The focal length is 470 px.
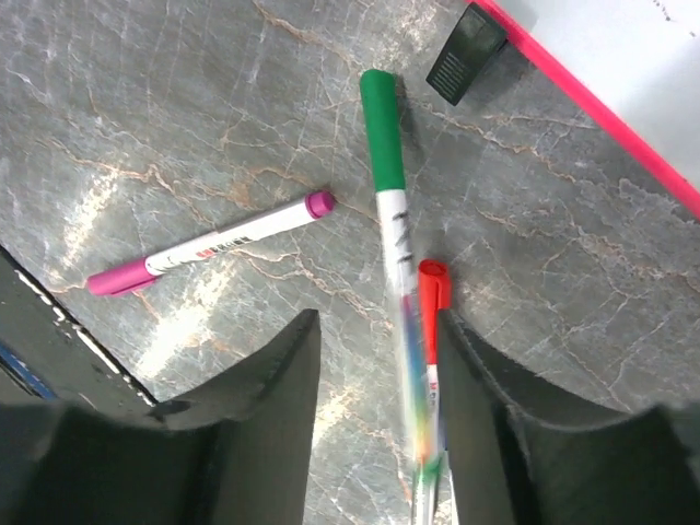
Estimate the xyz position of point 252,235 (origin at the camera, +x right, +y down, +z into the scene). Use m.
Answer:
(-0.041, -0.011, 0.203)

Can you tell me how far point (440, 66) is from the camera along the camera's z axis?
141mm

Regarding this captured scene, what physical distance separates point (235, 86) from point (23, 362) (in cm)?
23.2

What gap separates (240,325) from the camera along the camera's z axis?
0.769ft

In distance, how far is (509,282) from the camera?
0.588ft

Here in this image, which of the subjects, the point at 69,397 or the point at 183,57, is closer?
the point at 183,57

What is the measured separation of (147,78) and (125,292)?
0.107m

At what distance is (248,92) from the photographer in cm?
19.4

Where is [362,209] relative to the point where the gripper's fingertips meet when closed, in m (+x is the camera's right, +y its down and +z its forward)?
(-0.004, -0.039, 0.043)

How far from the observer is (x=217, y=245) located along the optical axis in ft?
0.691

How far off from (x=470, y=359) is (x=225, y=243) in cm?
13.8

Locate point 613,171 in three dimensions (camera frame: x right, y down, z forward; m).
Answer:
(0.089, -0.031, 0.154)

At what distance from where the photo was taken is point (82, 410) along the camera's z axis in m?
0.037

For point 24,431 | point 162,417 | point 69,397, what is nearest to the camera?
point 24,431

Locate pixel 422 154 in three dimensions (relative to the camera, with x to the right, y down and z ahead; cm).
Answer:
(2.8, -4.0, 17.6)

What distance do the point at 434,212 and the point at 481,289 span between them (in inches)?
1.40

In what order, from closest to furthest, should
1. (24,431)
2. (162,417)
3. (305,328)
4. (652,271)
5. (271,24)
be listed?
1. (24,431)
2. (162,417)
3. (305,328)
4. (652,271)
5. (271,24)

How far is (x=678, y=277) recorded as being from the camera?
15.6cm

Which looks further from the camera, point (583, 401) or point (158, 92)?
point (158, 92)

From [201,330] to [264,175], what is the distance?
0.299 ft

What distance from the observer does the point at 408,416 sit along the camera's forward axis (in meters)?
0.203

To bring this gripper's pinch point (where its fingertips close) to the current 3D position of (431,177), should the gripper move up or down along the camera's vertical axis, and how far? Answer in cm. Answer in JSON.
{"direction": "up", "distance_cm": 5.0}

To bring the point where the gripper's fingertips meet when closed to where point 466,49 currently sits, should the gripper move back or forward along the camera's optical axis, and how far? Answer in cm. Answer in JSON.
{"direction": "back", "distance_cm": 1.8}

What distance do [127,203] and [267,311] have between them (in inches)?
3.39

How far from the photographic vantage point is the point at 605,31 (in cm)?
11.3

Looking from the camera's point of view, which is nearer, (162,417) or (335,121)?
(162,417)

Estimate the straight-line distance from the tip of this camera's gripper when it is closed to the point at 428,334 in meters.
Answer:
0.045
